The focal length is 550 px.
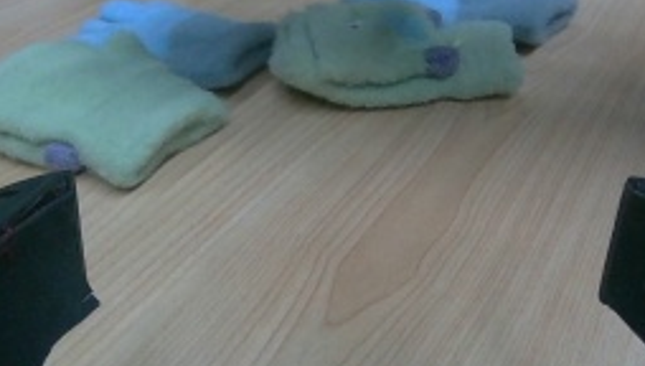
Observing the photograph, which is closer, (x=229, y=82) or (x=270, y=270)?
(x=270, y=270)

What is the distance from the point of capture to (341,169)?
0.219 meters

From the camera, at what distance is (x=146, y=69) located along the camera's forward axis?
243mm

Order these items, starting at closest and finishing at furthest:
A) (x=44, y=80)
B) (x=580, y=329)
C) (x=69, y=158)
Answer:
(x=580, y=329), (x=69, y=158), (x=44, y=80)

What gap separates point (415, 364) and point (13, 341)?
108 mm

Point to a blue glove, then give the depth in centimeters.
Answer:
[181, 34], 28.9 centimeters

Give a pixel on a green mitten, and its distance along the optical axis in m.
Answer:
(87, 105), 0.223 m

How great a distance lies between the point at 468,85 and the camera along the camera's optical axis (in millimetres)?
252

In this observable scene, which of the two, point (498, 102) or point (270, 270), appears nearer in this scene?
point (270, 270)

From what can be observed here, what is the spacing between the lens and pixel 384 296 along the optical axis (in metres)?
0.171

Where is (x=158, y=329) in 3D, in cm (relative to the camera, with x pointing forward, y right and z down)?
(16.2, -4.9, 4.4)

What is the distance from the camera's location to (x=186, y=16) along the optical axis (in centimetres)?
30.8

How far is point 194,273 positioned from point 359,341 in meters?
0.059

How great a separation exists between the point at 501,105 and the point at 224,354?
0.168 metres

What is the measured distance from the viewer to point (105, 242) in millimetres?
190

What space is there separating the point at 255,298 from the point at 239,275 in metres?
0.011

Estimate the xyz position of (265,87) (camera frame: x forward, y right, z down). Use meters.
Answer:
(0.270, -0.028, -0.047)

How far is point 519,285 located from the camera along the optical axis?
0.173 metres

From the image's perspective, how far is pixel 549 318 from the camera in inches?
6.43
